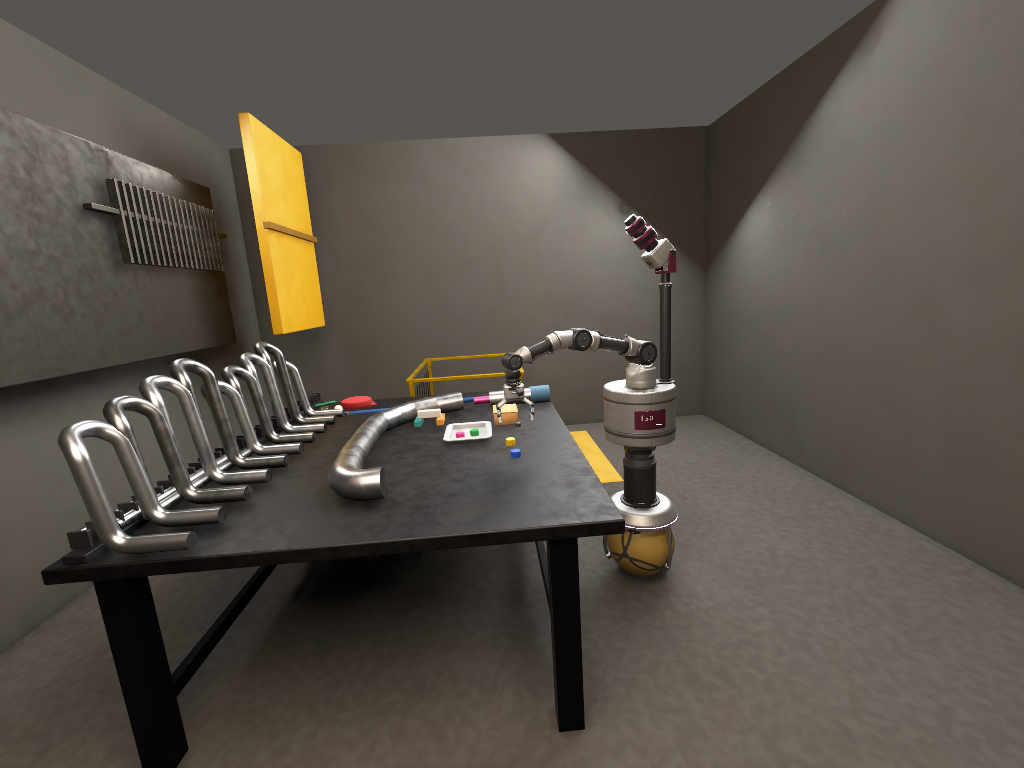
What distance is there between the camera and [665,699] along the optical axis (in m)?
1.68

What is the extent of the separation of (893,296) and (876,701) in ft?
7.08

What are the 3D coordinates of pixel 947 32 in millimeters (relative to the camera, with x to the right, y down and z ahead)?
(2147, -1733, 2284)

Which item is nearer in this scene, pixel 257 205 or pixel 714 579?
pixel 714 579

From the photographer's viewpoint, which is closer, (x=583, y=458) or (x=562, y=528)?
(x=562, y=528)

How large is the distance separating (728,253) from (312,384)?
439.8 centimetres

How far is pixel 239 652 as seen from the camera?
2.05 metres

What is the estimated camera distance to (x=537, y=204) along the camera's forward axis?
15.403 ft

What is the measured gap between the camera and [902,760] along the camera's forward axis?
1422 millimetres

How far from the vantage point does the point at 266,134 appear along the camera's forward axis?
137.06 inches

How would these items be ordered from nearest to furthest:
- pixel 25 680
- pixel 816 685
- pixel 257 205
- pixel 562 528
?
pixel 562 528 → pixel 816 685 → pixel 25 680 → pixel 257 205

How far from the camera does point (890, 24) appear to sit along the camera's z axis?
2.59m

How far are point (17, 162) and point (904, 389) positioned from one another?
4632 mm

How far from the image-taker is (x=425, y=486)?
1.76 m

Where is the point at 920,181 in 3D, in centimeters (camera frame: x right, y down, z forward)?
(218.5, -108.3, 247.9)

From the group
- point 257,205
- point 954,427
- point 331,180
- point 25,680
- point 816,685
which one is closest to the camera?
point 816,685

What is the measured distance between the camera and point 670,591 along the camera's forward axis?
2.27m

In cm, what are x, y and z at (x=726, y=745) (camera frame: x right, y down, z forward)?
(69.5, 117.2, 150.2)

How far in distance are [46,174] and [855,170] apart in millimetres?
4440

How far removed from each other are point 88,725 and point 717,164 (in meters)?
5.70

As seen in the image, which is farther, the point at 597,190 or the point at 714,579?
the point at 597,190

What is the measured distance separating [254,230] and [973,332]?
548.0 centimetres

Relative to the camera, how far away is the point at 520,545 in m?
2.77
